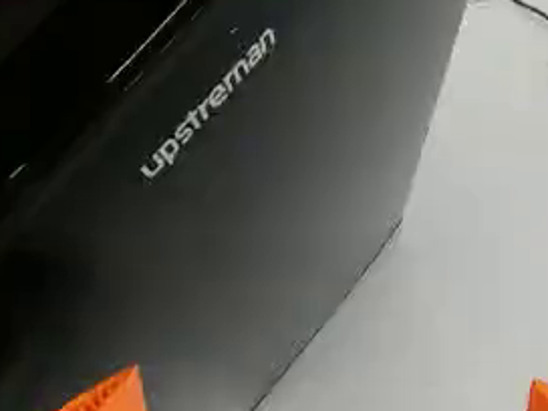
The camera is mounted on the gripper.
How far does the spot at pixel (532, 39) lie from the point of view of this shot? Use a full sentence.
The distance between the lens and the spot at pixel (532, 39) is 1.025 meters.
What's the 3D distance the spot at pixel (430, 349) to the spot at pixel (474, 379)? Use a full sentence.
The straight-line distance between the spot at pixel (430, 349) and the spot at pixel (474, 379) is 0.096 meters.
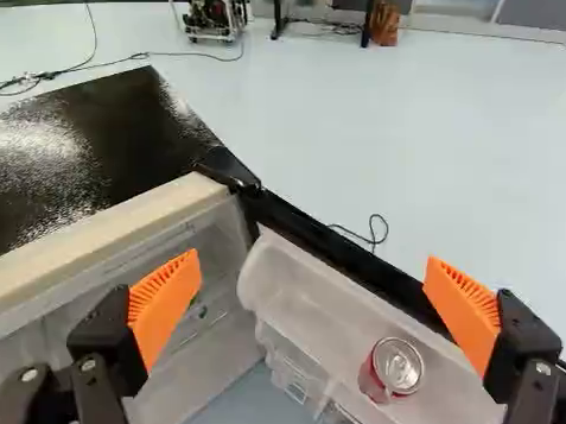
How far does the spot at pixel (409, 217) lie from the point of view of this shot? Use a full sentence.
The distance between the lens and the spot at pixel (409, 217) is 1.315 meters.
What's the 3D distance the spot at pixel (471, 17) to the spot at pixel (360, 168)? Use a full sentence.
The straight-line distance between the spot at pixel (471, 17) and the spot at pixel (360, 168) is 2.624 meters.
